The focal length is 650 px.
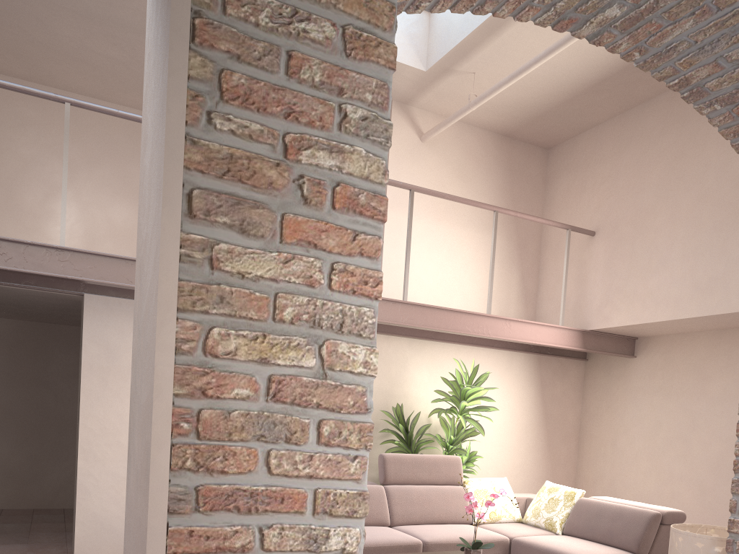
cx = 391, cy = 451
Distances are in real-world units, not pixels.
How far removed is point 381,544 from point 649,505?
2102mm

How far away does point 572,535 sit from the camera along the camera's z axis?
5.23m

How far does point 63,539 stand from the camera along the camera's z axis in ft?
18.8

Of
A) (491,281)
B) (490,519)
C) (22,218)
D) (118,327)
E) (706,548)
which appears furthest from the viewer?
(22,218)

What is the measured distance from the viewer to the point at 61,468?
7.24 metres

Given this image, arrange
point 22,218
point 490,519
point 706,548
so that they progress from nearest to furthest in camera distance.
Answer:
point 706,548 < point 490,519 < point 22,218

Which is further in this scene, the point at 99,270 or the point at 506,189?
the point at 506,189

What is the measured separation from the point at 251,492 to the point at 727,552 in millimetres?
2089

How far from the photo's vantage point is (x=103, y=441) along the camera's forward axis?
503cm

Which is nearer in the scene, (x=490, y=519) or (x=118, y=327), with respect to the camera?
(x=118, y=327)

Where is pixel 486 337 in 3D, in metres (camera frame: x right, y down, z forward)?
(0.86, -1.04, 5.95)

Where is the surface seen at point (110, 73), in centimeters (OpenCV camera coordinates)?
(-261, -351, 606)

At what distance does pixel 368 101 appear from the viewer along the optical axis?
133cm

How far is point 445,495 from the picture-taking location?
18.0 ft

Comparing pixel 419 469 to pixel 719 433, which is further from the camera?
pixel 719 433

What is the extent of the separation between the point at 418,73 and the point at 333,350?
537 cm

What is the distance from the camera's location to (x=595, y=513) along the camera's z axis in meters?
5.11

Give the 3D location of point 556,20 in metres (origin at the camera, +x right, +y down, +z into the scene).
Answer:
(0.50, -1.30, 1.97)

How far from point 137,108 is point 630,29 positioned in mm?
6239

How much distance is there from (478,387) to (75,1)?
437 cm

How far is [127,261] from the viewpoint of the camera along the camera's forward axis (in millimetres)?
4531

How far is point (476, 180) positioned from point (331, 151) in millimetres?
5931

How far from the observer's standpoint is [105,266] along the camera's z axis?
4.47 meters
